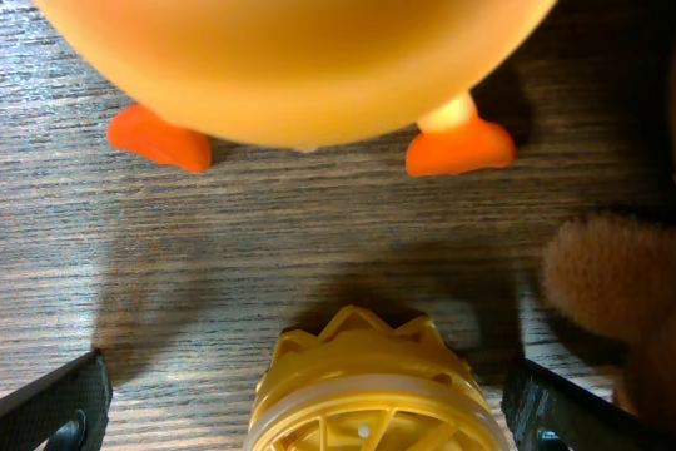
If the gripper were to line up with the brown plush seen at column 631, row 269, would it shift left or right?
Right

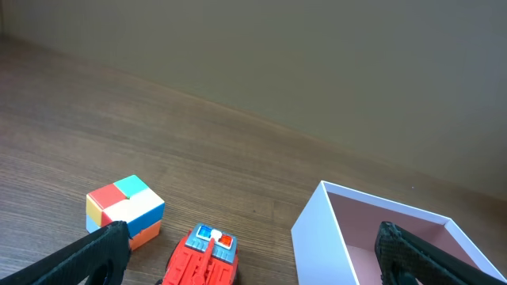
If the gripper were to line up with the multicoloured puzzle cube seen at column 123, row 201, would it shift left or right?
Left

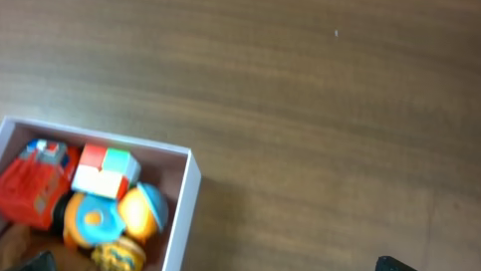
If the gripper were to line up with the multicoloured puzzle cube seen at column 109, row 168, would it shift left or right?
Left

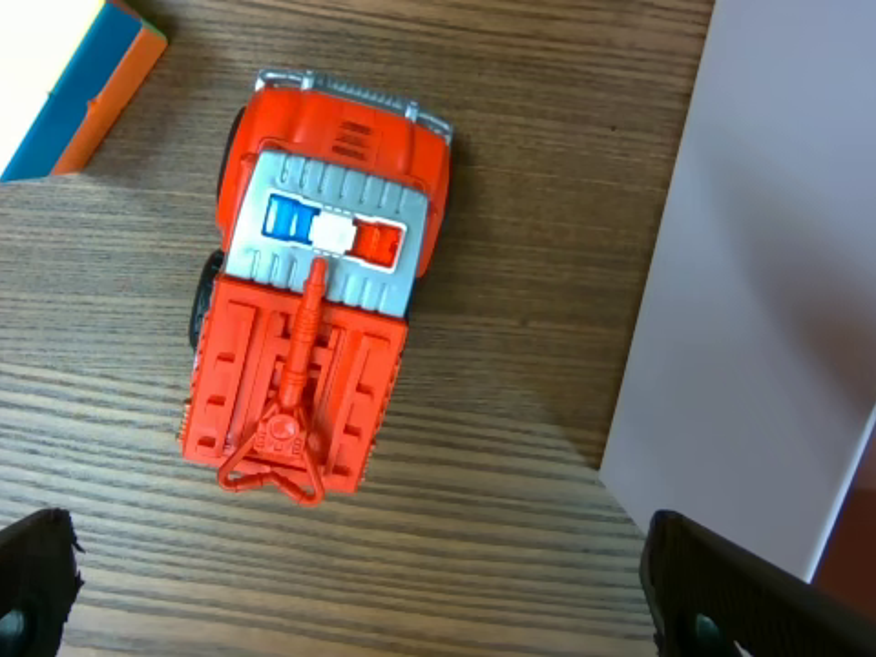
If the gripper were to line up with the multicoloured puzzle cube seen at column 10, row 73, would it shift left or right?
Left

